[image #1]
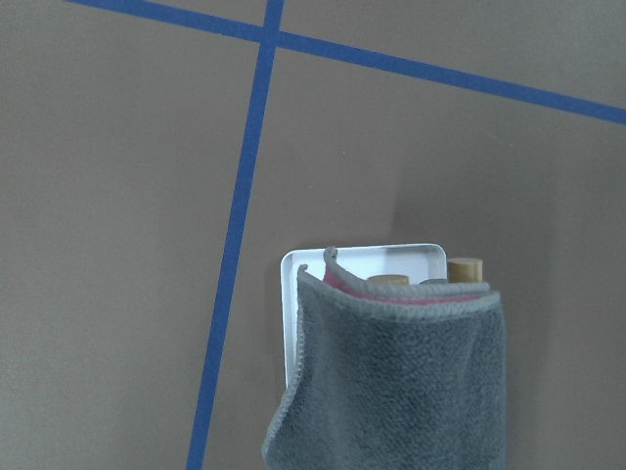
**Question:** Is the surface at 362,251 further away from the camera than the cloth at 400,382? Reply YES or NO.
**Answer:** YES

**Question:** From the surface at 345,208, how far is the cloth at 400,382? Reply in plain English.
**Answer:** Approximately 14.9 cm.

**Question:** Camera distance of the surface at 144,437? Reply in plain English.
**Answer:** 28.6 cm or so.

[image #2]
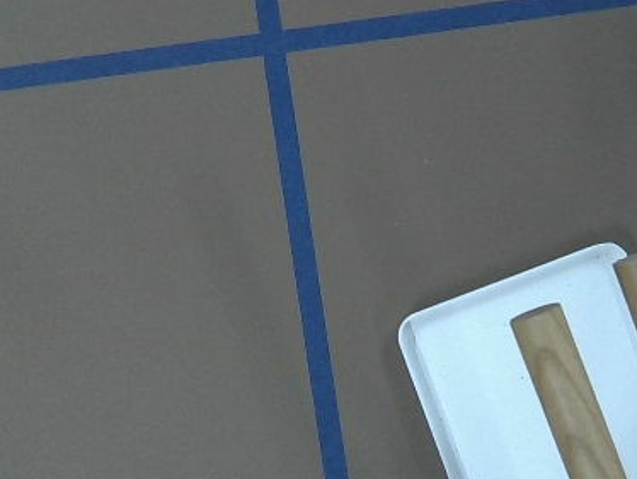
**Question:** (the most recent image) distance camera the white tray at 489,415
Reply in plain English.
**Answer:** 33.7 cm from the camera.

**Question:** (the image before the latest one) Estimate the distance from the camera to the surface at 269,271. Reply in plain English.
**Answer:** It's 28.8 cm away.

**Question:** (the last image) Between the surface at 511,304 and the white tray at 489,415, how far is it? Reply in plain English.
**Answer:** That's roughly 4.9 cm.

